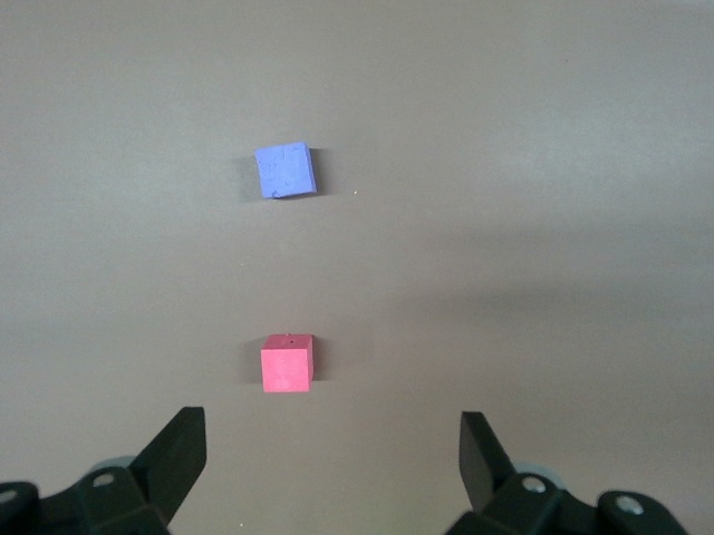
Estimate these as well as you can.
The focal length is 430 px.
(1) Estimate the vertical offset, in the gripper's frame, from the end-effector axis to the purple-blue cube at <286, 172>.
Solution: 15.0 centimetres up
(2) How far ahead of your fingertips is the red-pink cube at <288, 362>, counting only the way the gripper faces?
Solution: Roughly 38.9 centimetres
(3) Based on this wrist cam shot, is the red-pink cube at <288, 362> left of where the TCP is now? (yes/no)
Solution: Yes
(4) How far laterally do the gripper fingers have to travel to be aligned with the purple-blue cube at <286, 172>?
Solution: 7.9 centimetres left
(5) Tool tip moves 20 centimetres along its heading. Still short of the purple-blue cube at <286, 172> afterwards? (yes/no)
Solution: Yes
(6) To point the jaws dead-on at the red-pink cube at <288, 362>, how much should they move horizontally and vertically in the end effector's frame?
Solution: 8.4 centimetres left / 8.9 centimetres down
